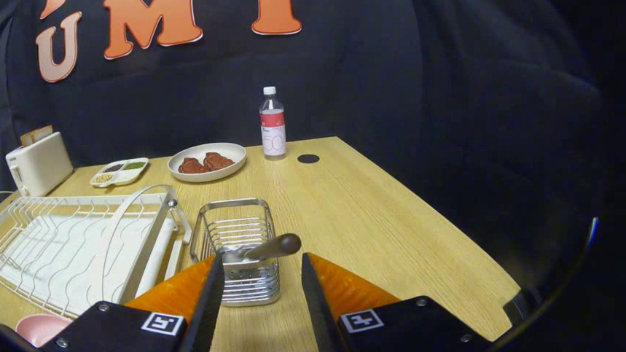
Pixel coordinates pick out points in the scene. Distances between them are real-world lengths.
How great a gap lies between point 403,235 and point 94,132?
90.5cm

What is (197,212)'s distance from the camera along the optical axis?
0.350 metres

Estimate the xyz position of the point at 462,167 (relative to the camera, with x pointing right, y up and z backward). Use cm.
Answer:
(52.0, 1.9, -70.2)

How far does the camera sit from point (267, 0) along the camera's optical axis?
50.8 centimetres

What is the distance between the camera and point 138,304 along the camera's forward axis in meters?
0.068

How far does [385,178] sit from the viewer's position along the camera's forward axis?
1.435 feet

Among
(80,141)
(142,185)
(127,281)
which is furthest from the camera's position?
(80,141)

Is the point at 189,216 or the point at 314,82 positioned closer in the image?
the point at 189,216

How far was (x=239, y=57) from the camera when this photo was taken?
0.572m

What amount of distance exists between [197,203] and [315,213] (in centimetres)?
20.2

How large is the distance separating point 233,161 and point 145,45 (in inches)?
19.86

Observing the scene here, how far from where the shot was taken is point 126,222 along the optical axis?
28.8 cm

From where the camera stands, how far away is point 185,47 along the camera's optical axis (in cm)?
51.3

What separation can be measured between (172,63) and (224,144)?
32.8cm

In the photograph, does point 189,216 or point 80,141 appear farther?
point 80,141

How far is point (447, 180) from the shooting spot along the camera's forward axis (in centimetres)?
76.9

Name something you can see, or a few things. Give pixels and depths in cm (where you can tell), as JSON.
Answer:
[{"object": "clear bottle", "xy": [273, 125]}, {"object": "spoon", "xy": [264, 248]}, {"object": "pink plate", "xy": [41, 329]}, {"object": "white dish rack", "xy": [66, 245], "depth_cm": 20.5}, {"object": "wire basket", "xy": [235, 230]}, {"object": "small divided tray", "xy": [119, 172], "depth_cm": 43.9}]

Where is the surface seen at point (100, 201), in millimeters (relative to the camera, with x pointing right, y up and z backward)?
(-315, -53, -255)
